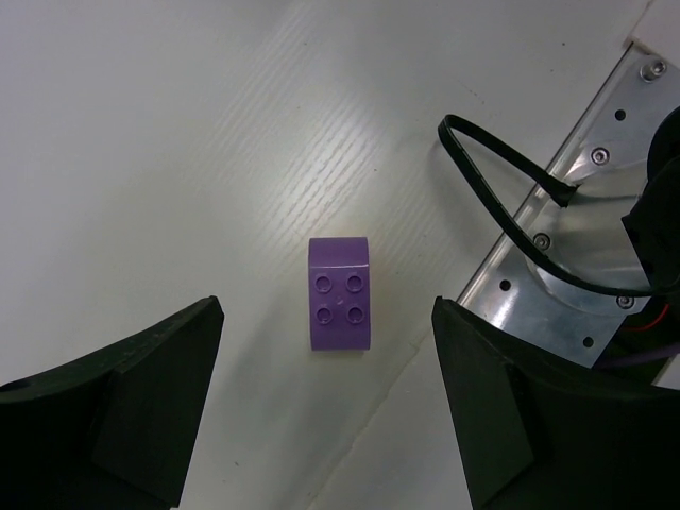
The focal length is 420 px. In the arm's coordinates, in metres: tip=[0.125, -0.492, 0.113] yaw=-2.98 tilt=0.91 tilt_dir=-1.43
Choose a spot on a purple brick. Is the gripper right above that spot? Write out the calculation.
Purple brick: pixel (338, 259)
Spot straight below the gripper: (328, 296)
Offset right in the picture ≈ 0.005 m
Offset up in the picture ≈ 0.018 m
Picture right, in the arm's axes = (cos(yaw), sin(yaw)) = (cos(-2.98), sin(-2.98)) = (-0.987, -0.161)
Picture up, in the arm's axes = (-sin(yaw), cos(yaw)) = (0.161, -0.987)
Move = offset right × picture right + offset up × picture up = 0.005 × (-0.987, -0.161) + 0.018 × (0.161, -0.987) = (-0.002, -0.019) m
Target = tip + move = (0.125, -0.492) + (-0.002, -0.019) = (0.123, -0.511) m
Distance to move = √((-0.002)² + (-0.019)²) = 0.019 m
Lined up (within 0.02 m)? 0.019 < 0.02, so yes
